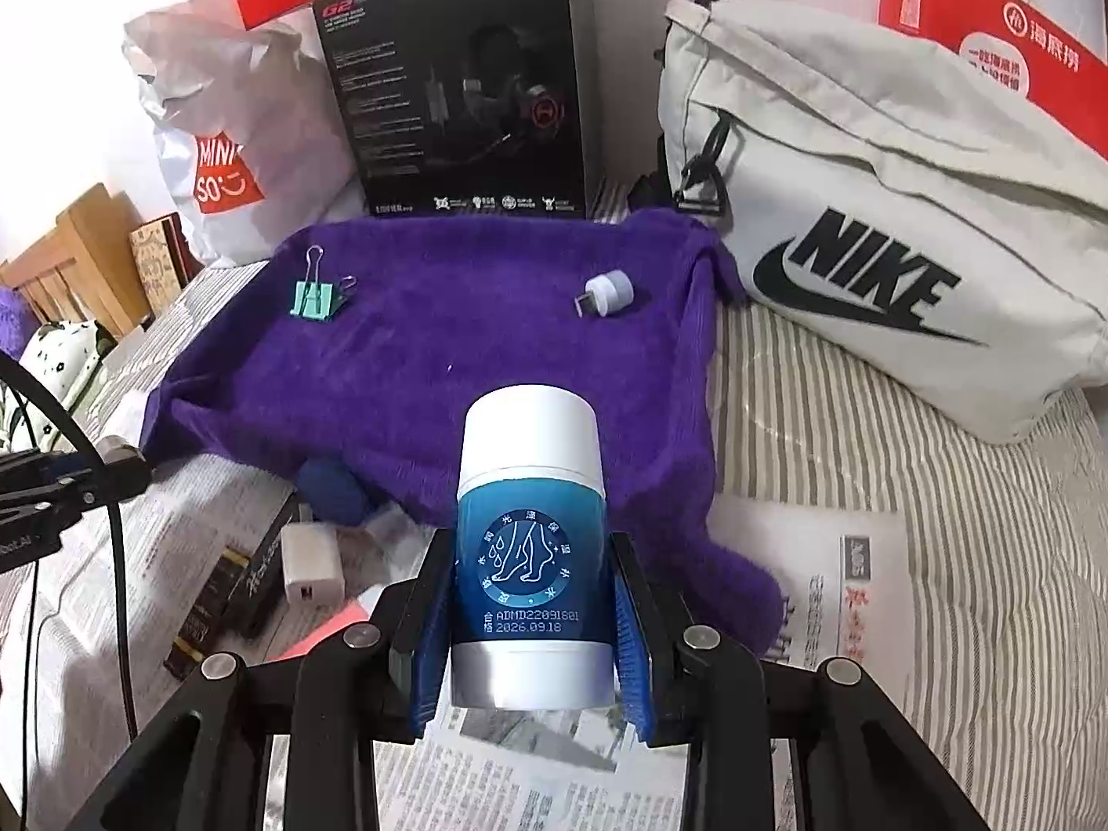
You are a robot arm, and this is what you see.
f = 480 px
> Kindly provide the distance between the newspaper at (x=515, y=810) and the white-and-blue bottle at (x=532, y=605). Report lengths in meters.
I get 0.116 m.
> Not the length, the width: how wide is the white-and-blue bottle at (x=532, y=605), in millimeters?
roughly 30 mm
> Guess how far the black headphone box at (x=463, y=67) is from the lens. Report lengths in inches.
11.1 in from the camera.
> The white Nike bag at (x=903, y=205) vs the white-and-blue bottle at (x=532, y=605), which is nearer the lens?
The white-and-blue bottle is in front.
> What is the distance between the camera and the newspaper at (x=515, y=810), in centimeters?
Around 13.2 cm.
